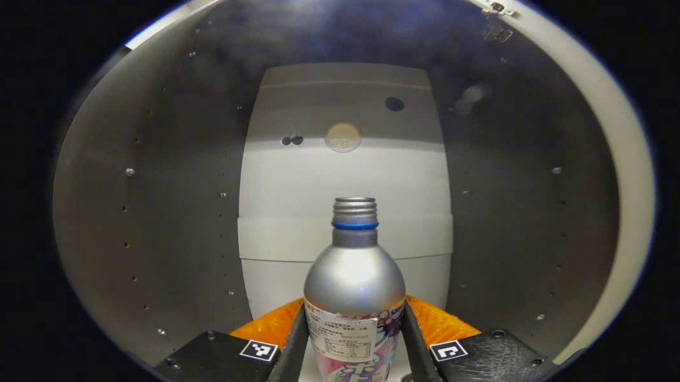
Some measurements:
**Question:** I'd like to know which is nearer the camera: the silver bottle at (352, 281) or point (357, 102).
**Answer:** silver bottle at (352, 281)

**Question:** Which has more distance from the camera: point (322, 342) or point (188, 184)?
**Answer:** point (188, 184)

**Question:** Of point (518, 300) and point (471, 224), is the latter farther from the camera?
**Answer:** Yes

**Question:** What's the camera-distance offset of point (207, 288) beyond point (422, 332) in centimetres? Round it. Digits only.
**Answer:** 11

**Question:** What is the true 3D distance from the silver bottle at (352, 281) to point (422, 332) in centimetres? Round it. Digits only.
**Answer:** 5

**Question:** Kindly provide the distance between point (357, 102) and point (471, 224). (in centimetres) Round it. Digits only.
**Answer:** 30

